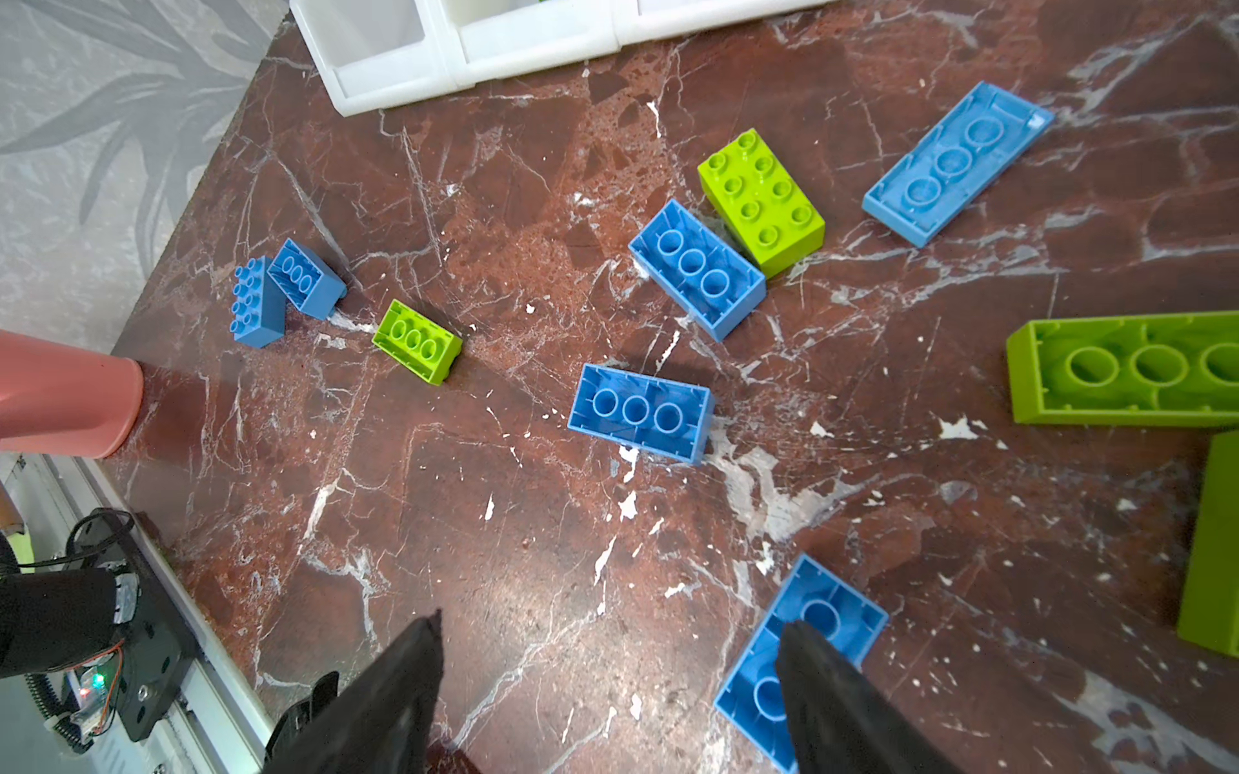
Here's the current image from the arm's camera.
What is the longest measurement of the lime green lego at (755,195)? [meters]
Around 0.066 meters, longest side.

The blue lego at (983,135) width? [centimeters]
Just about 3.3 centimeters.

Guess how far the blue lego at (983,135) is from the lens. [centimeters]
Approximately 18.5 centimeters.

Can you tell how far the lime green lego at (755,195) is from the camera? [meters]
Roughly 0.209 meters from the viewpoint.

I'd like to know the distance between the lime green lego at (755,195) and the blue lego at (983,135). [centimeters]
Around 9.2 centimeters, point to point.

